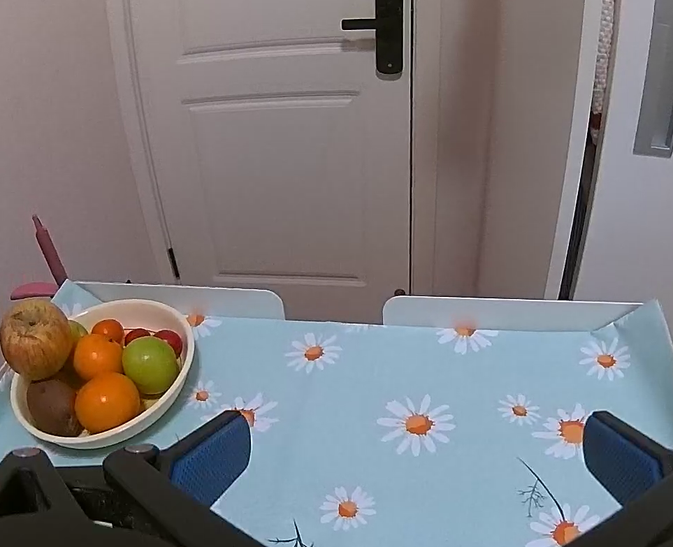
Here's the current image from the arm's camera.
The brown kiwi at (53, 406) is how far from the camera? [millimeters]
Roughly 403 millimetres
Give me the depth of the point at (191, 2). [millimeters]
Roughly 1191 millimetres
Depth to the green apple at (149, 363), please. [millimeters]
Roughly 439 millimetres
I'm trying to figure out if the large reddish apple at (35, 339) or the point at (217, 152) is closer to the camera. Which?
The large reddish apple at (35, 339)
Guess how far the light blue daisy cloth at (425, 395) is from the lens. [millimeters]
Roughly 449 millimetres
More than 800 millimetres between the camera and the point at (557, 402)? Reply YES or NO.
NO
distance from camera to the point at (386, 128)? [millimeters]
Roughly 1293 millimetres
